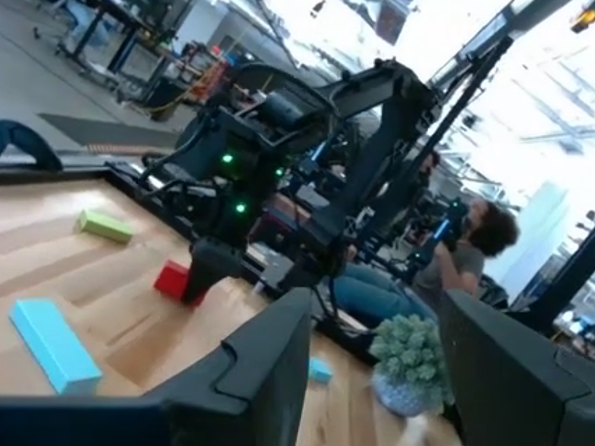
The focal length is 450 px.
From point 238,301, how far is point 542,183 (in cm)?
452.9

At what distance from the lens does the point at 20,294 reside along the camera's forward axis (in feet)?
1.333

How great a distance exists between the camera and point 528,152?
4.466m

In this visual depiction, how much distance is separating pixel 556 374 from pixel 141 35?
606.9 centimetres

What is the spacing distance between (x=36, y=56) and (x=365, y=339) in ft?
18.079

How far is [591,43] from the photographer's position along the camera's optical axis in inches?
132.42

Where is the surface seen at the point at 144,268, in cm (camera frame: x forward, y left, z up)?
(58.5, 19.0, -5.7)

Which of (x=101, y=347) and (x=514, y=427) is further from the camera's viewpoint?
(x=101, y=347)

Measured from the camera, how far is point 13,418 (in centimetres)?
3.6

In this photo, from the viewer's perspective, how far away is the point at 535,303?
70.4 cm

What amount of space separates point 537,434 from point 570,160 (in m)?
5.075

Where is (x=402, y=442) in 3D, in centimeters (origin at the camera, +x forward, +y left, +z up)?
(58.4, -14.0, -29.4)

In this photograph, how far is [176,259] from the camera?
0.666 metres

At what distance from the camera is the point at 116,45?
18.256 feet

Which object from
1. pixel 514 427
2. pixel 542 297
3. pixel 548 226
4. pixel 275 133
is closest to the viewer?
pixel 514 427

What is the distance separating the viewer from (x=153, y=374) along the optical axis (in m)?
0.417

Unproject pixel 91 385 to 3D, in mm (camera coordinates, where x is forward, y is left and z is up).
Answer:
(353, 155, -123)

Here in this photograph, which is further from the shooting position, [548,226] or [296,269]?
[548,226]

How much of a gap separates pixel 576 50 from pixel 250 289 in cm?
402.9

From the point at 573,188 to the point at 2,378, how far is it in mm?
4909

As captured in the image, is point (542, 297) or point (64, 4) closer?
point (542, 297)

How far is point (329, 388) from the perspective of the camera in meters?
0.600

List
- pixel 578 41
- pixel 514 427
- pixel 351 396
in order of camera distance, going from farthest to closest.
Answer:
1. pixel 578 41
2. pixel 351 396
3. pixel 514 427
